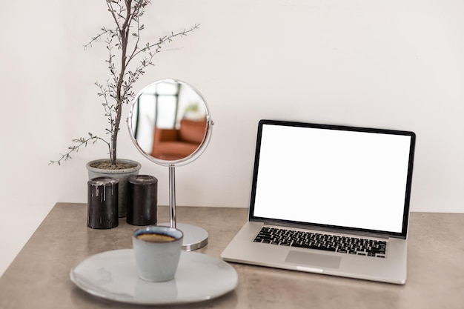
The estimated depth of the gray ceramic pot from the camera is 2.10 m.
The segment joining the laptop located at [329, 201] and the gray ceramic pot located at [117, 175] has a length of 0.47 m.
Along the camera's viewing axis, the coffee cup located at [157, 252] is 1.74 m out.
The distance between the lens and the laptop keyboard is 1.99 m.
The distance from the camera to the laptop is 2.08 m.
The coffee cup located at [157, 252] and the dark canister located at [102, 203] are 0.33 m apart.
